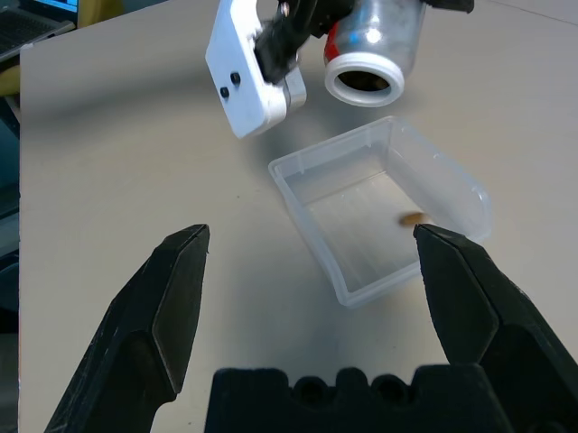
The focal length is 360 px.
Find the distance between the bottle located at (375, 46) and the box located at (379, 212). 0.114 meters.
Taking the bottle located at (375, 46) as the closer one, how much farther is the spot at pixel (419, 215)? 0.055 meters.
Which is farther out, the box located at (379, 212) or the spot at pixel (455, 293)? The box located at (379, 212).
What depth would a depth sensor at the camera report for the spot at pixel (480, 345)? 0.081 meters.
